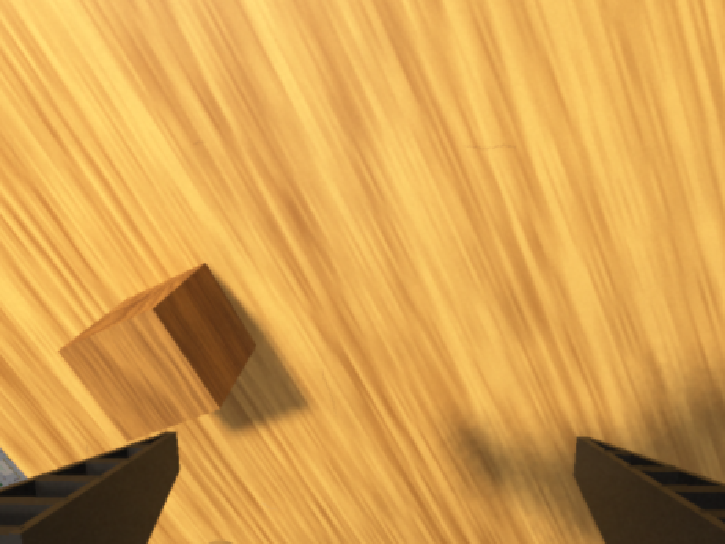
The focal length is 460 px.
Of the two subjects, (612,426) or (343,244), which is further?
(612,426)

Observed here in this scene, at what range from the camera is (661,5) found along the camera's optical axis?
0.18 meters

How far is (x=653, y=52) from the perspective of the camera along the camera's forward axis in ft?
0.60

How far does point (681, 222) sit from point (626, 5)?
9.4 centimetres

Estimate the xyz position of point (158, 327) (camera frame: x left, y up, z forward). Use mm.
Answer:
(86, -23, 189)

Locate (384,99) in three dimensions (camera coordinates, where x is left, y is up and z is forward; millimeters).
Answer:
(-9, 75, 198)

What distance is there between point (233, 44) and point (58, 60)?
8.3 cm

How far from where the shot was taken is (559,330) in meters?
0.23

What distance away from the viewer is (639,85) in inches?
7.40

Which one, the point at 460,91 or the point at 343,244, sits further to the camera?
the point at 343,244

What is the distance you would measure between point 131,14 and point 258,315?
15.0 cm

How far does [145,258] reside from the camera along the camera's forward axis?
0.779ft

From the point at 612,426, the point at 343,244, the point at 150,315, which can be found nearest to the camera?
the point at 150,315

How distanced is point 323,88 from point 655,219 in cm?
15.7

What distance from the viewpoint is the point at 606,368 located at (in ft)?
0.78

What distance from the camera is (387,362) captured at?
0.813 feet

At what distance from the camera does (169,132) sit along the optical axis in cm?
21.1
